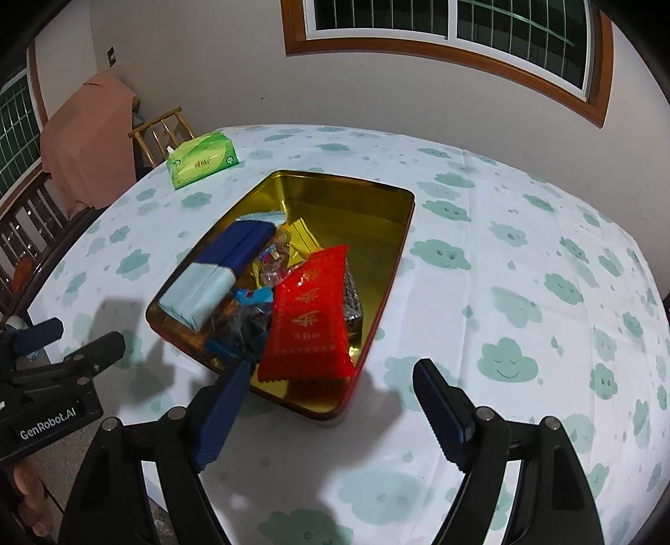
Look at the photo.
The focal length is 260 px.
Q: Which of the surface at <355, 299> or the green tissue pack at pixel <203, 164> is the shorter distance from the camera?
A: surface at <355, 299>
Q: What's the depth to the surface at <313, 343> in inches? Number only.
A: 5.9
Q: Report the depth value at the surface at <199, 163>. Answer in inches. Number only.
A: 15.2
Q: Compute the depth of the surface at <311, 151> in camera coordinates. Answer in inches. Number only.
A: 17.2
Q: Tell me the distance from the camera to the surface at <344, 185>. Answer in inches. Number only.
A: 10.9
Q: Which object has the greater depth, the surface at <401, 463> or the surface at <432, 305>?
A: surface at <432, 305>
